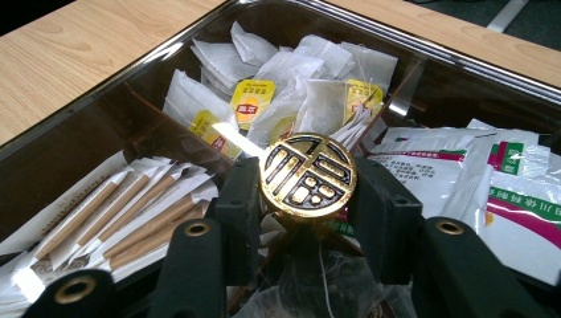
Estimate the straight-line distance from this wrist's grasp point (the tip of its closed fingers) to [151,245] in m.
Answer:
0.071

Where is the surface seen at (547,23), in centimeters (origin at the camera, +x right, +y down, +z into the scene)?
(122.5, -62.2, 131.7)

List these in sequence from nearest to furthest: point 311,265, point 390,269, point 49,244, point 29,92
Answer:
point 390,269 → point 311,265 → point 49,244 → point 29,92

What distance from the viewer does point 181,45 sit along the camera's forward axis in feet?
0.582

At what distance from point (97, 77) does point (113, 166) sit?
144 millimetres

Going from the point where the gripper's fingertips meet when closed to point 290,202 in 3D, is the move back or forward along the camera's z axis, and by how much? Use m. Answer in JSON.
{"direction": "back", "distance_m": 0.030}

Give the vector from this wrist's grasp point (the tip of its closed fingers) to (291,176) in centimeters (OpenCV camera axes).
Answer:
(-0.5, -0.1, -2.6)

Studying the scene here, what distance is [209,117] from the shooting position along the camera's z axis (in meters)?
0.160

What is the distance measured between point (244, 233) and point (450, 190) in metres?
0.104

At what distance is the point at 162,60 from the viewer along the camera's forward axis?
17.0 centimetres

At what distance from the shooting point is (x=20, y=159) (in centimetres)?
13.4

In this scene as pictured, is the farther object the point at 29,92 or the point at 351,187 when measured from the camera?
the point at 29,92

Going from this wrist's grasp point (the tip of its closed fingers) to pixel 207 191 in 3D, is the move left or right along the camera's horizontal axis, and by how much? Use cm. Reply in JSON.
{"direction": "left", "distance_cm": 4.4}

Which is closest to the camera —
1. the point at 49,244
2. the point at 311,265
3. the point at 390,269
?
the point at 390,269

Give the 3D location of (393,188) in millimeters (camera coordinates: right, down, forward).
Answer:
(30, 8, 76)

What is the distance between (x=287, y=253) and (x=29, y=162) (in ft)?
0.427

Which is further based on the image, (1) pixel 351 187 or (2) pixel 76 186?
(2) pixel 76 186

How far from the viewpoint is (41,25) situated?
11.48 inches

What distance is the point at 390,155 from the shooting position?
166 millimetres

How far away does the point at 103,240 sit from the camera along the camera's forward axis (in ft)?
0.430

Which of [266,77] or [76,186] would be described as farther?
[266,77]

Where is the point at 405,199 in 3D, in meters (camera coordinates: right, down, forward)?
(0.031, 0.010, 0.071)

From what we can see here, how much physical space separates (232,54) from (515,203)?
0.174m

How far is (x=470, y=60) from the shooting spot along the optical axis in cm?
15.6

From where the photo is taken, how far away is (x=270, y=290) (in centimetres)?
10.2

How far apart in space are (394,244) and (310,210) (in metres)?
0.023

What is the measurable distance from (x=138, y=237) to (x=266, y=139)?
7.4 cm
